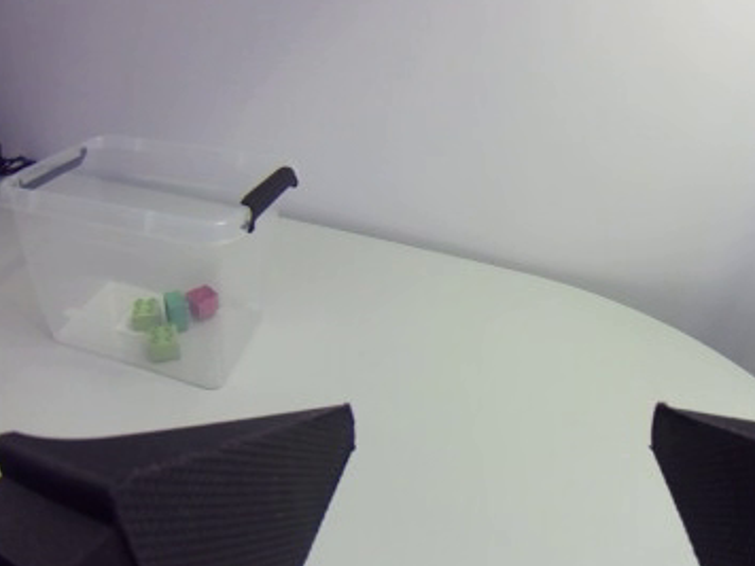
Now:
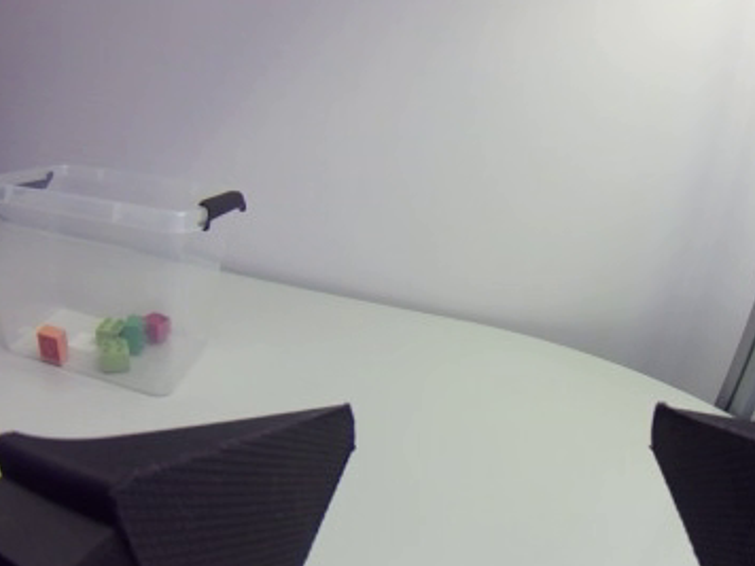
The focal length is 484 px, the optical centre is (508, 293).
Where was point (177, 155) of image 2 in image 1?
[229, 99]
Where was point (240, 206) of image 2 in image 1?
[292, 183]
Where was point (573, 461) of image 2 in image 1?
[630, 464]
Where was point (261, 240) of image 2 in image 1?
[320, 190]
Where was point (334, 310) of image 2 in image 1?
[397, 266]
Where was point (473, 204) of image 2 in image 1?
[550, 157]
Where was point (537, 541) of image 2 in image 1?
[584, 562]
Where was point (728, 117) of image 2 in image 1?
out of view
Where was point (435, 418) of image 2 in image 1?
[496, 409]
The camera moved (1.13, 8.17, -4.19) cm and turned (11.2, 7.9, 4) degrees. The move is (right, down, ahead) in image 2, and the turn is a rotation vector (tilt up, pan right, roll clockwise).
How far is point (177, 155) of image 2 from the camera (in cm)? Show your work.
In image 1: (229, 99)
Lens distortion: too large to triangulate
Depth by eye ≈ 66.3 cm
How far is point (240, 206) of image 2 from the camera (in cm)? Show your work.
In image 1: (292, 183)
Lens distortion: too large to triangulate
Depth by eye ≈ 43.0 cm
